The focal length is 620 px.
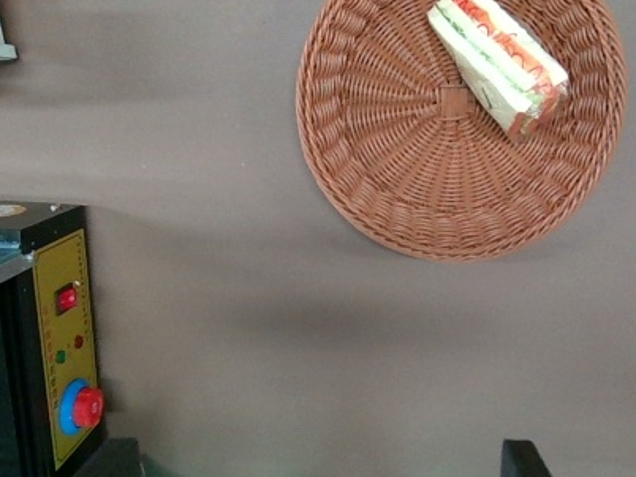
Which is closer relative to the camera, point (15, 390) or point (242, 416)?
point (15, 390)

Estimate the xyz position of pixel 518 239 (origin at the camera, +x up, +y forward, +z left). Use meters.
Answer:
(-0.001, 0.566, -0.189)

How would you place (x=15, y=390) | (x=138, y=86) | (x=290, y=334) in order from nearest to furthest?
(x=15, y=390) < (x=138, y=86) < (x=290, y=334)

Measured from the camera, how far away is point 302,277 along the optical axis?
2.170ft

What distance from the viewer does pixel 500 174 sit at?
591 millimetres

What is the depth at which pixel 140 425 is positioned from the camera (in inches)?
28.97

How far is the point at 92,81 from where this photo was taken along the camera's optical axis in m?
0.639

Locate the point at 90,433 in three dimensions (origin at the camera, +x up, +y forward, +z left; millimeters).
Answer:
(-219, 702, 252)

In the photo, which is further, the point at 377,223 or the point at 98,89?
the point at 98,89

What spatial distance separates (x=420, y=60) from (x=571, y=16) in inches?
5.47

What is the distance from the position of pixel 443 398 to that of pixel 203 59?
1.445 feet

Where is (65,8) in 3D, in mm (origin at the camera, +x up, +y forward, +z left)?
(224, 624, 244)

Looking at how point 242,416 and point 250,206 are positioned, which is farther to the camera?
point 242,416

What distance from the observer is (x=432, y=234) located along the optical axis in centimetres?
59.2

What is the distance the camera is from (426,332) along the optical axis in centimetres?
65.8

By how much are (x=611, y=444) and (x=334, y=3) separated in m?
0.554

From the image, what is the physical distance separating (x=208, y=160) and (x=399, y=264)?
225 mm

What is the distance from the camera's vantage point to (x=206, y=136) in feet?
2.090

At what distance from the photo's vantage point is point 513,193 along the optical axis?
59.2 centimetres

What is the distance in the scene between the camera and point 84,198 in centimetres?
67.2

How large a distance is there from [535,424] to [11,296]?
21.54 inches

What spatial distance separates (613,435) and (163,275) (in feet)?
1.741

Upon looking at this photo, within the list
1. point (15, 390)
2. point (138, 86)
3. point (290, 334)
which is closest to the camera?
point (15, 390)
